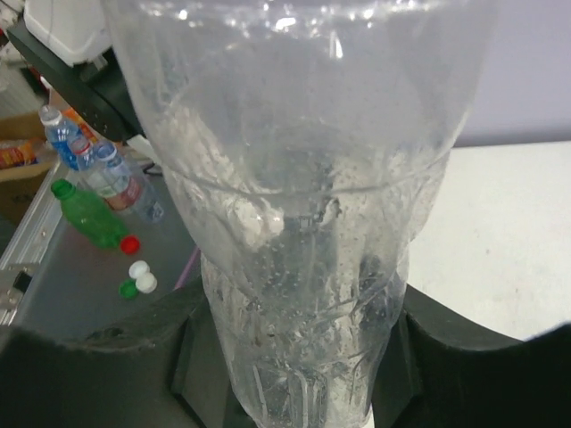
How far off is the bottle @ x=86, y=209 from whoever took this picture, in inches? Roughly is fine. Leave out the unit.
25
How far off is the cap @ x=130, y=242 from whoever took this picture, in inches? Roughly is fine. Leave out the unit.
27
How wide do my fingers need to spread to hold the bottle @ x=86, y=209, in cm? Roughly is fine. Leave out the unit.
6
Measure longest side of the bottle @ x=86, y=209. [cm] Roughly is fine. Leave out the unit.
17
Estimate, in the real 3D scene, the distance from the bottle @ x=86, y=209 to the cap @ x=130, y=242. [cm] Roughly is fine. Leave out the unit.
10
